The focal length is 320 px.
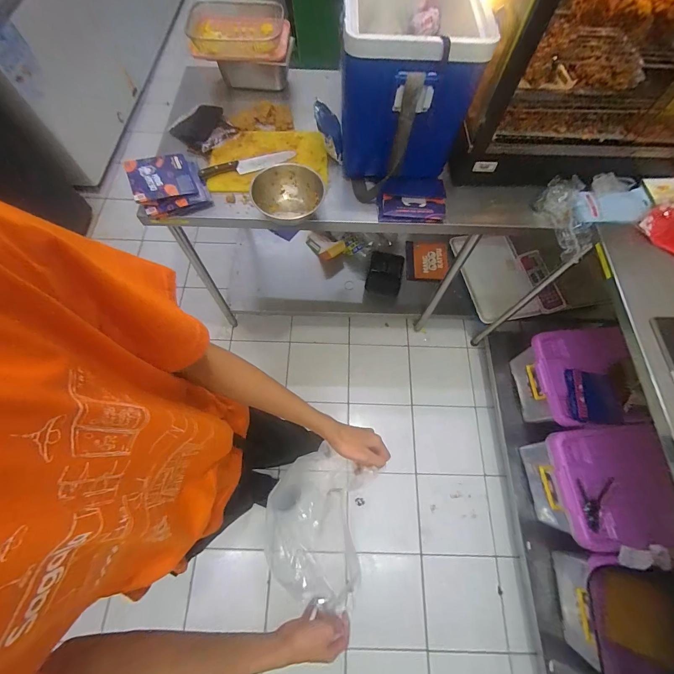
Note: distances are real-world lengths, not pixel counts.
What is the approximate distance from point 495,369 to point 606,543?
2.294 ft

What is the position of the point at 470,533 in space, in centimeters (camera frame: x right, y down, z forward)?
(54.7, 80.5, 132.4)

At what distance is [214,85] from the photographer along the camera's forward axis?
1178 millimetres

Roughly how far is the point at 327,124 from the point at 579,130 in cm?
68.8

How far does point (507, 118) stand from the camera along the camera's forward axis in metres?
0.85

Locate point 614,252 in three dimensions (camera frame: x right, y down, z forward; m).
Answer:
(0.775, -0.235, 0.903)

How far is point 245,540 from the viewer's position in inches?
33.34

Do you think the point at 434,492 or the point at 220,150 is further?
the point at 434,492

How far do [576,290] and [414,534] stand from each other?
117.0 centimetres

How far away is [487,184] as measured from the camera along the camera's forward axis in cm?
93.0

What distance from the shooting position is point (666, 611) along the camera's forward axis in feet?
3.05

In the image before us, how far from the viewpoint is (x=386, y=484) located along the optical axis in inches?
55.42

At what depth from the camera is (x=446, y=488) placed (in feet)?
4.58

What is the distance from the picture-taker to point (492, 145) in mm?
851

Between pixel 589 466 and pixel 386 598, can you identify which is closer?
pixel 589 466

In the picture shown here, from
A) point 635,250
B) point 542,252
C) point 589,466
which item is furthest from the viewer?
point 542,252

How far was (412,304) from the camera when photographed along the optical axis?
155.0 cm

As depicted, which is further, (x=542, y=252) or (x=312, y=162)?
(x=542, y=252)

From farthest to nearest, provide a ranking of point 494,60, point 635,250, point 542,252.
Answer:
1. point 542,252
2. point 635,250
3. point 494,60

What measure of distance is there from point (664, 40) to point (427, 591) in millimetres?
1782

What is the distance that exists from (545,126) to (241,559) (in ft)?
4.57

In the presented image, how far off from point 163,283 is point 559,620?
5.329 ft

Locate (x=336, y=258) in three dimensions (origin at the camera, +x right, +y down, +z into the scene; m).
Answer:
(-0.001, -0.392, 1.611)
